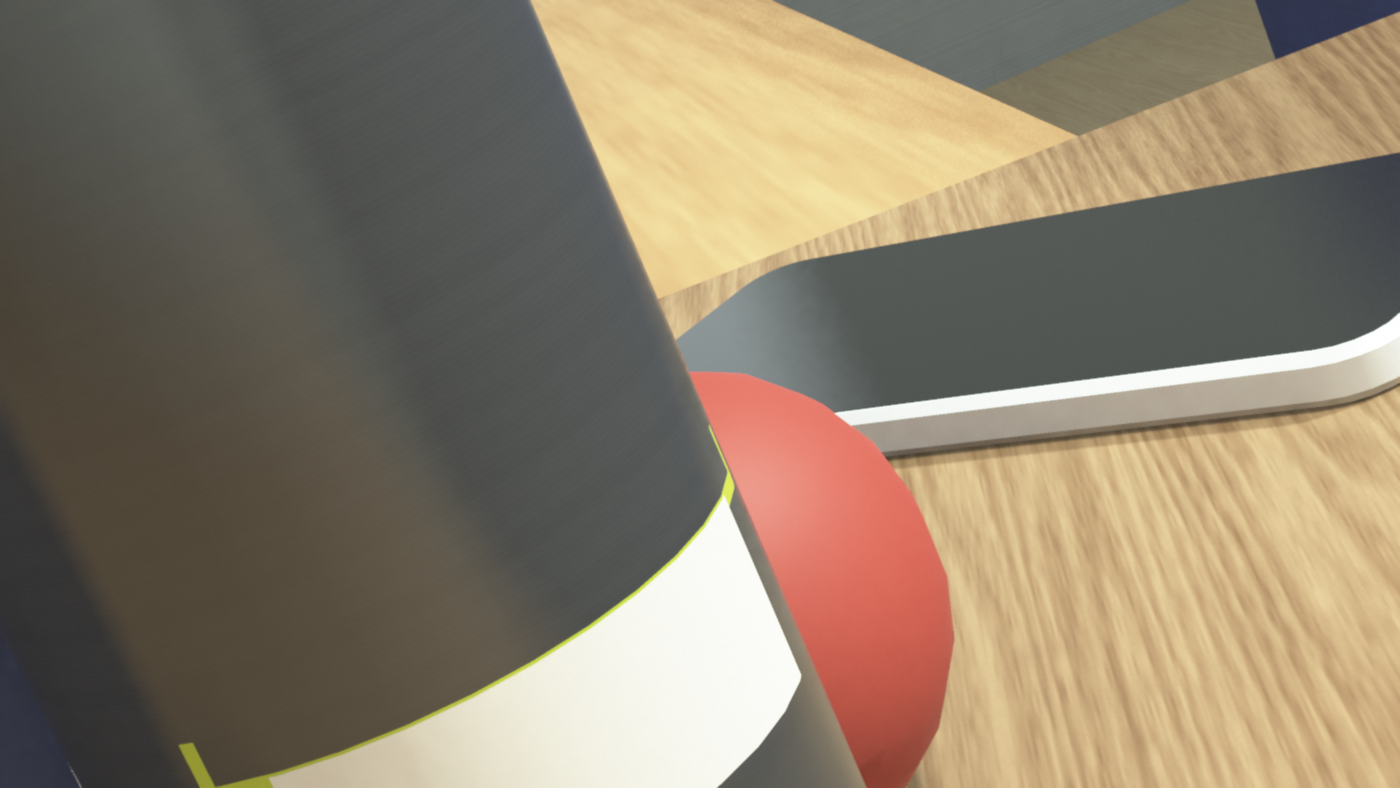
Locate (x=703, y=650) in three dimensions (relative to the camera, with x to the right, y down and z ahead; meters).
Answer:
(0.000, 0.018, 0.188)

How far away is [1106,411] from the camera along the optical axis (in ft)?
1.259

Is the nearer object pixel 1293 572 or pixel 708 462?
pixel 708 462

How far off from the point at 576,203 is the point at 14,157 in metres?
0.039

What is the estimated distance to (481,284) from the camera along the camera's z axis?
0.579 ft

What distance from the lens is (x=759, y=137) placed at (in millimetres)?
671

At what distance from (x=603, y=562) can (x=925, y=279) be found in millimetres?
286

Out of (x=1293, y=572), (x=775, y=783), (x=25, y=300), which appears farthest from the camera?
(x=1293, y=572)

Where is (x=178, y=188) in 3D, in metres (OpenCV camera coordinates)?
(-0.032, -0.013, 0.167)

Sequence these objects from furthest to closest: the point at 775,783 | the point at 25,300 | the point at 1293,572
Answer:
the point at 1293,572 > the point at 775,783 > the point at 25,300

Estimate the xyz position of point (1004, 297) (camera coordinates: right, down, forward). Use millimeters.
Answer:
(49, -15, 436)

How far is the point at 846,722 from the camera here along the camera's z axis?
27.6 cm

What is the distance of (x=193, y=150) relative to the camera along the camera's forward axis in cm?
16.7

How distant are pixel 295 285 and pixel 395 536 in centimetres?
1.8

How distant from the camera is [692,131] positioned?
711 mm

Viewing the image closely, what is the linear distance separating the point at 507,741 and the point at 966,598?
0.179m

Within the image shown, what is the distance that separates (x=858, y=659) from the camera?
0.276 metres

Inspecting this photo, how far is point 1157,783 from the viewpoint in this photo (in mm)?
287

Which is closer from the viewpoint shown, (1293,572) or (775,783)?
(775,783)

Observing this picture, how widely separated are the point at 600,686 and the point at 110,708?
3.3 cm

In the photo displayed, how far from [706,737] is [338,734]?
26 millimetres

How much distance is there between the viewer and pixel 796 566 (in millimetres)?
273
